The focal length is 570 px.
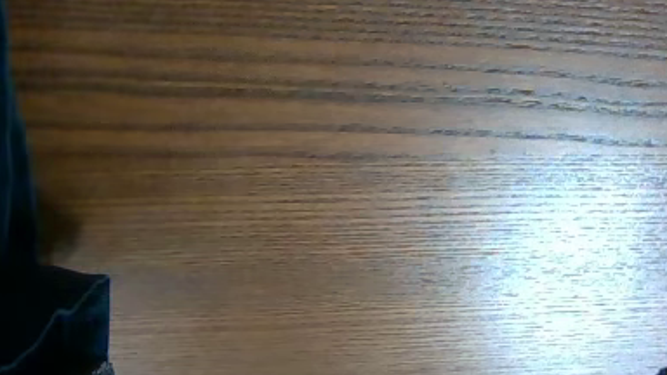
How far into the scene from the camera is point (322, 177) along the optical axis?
0.179 metres

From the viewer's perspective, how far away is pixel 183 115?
16.8cm

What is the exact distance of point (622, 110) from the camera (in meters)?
0.171

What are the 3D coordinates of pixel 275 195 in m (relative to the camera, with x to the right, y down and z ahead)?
(-0.018, 0.002, 0.182)

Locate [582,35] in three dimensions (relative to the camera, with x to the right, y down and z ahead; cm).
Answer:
(7.3, -4.5, 15.9)

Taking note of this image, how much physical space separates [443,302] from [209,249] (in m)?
0.086

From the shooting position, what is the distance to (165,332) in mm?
207

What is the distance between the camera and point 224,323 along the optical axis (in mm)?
206

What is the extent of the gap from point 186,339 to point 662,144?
0.585ft

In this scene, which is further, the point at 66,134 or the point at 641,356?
the point at 641,356

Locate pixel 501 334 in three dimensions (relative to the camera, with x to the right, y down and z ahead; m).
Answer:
(0.066, 0.057, 0.214)

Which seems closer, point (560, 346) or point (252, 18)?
point (252, 18)

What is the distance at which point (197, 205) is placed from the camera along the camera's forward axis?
18.3 cm

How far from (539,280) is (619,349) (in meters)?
0.056

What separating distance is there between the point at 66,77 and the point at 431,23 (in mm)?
102

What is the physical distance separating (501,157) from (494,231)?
29 mm

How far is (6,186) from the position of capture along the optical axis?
166 millimetres

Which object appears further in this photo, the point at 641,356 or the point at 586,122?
the point at 641,356

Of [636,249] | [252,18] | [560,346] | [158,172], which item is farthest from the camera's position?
[560,346]

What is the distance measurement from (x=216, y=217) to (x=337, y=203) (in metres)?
0.039

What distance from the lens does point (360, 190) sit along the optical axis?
0.596 ft

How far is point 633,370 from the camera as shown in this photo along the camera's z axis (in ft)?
0.746

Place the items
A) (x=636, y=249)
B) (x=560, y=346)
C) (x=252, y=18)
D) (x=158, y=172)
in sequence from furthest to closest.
(x=560, y=346)
(x=636, y=249)
(x=158, y=172)
(x=252, y=18)
